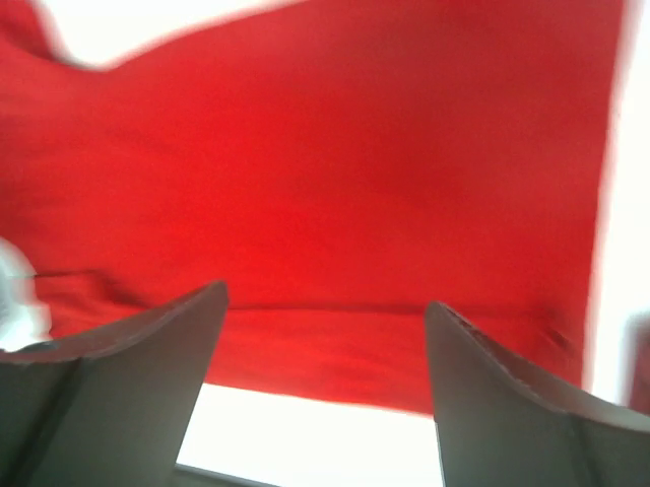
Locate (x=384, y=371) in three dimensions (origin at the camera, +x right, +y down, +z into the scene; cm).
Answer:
(5.1, 10.3, 34.4)

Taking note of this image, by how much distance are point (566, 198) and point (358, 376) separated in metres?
0.222

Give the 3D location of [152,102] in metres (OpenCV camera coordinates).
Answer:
(-0.143, -0.125, 0.315)

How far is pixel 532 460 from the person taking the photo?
0.068 meters

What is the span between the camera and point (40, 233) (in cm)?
41.3

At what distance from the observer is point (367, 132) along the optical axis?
267mm

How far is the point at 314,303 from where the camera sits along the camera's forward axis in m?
0.338

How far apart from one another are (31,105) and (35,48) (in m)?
0.051

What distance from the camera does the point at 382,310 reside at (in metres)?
0.319

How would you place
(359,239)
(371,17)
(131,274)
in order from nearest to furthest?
1. (371,17)
2. (359,239)
3. (131,274)

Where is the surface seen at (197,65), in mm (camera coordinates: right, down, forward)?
(-98, -144, 291)

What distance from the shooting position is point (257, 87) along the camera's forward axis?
281 mm

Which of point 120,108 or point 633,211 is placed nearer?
point 633,211

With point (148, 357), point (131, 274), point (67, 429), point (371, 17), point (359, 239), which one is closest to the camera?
point (67, 429)

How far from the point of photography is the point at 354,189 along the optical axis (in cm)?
28.6

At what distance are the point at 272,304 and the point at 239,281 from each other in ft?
0.122

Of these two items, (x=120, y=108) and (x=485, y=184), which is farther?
(x=120, y=108)

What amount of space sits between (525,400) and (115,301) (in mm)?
438

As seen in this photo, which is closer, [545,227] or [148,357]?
[148,357]

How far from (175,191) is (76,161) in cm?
11.0

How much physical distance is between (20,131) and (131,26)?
0.168m

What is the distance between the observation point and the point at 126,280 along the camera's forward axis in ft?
1.317

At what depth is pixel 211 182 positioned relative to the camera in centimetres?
32.5
